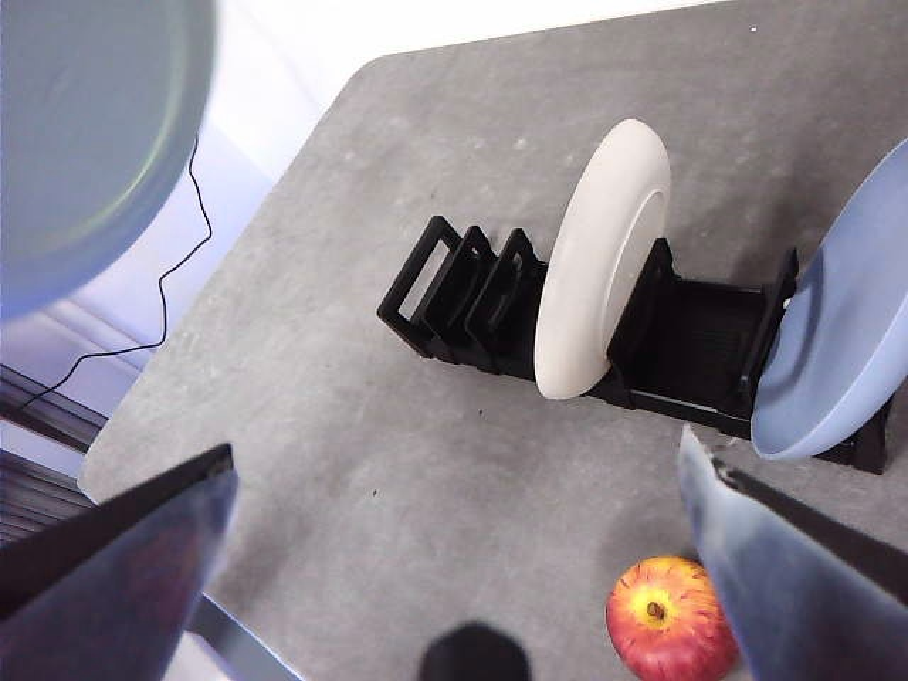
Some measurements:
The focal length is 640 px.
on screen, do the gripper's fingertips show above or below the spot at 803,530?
above
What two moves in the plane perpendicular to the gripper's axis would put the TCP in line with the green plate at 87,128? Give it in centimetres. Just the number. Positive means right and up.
(-12.1, 6.1)
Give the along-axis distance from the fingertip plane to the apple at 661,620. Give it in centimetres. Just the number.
15.7
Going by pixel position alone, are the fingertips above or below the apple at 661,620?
above
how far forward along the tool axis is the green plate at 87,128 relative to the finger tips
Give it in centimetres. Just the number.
10.2
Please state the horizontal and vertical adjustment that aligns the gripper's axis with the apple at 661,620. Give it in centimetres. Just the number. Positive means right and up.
(10.8, -20.0)
